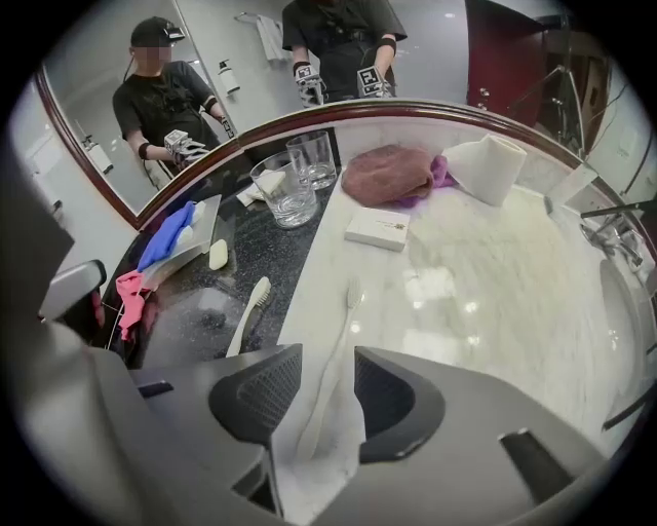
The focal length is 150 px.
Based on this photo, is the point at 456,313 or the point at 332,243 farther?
the point at 332,243

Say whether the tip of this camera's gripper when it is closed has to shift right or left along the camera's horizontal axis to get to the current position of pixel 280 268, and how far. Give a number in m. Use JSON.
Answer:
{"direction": "left", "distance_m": 0.057}

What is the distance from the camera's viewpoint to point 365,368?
3.51 inches

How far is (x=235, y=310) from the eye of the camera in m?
0.177

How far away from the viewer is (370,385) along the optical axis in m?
0.083

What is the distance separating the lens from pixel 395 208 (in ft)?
0.694

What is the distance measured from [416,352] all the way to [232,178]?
508mm

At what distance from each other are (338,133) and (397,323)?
33.6 centimetres

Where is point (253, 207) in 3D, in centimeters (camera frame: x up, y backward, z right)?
(13.0, -30.6, -16.8)

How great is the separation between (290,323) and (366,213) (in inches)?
6.48

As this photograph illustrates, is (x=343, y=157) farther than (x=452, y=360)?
Yes

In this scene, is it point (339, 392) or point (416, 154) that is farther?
point (416, 154)

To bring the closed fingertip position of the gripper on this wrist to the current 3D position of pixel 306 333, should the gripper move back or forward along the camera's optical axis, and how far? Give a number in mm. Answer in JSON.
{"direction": "forward", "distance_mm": 40}

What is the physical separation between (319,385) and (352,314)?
7.3 centimetres

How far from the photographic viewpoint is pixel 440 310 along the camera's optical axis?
12.9cm

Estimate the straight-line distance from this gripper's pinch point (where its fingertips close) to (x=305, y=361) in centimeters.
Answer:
4.8

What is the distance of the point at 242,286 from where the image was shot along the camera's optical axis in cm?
19.6

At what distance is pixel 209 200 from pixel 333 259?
359mm

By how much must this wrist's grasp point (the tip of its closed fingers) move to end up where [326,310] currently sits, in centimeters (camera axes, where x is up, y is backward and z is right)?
(0.7, -4.8, 0.4)

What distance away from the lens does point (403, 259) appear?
0.547ft

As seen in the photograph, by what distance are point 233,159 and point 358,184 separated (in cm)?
32.8

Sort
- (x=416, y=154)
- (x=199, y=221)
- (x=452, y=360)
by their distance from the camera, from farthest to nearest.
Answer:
(x=199, y=221) > (x=416, y=154) > (x=452, y=360)

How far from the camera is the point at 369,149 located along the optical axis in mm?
261

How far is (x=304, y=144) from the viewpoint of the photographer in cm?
21.6

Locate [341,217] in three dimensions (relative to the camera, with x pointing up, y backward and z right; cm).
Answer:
(7.3, -22.4, 1.7)

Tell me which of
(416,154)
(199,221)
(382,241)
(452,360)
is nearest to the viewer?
(452,360)

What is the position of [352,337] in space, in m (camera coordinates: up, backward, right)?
(-0.067, -0.136, 0.021)
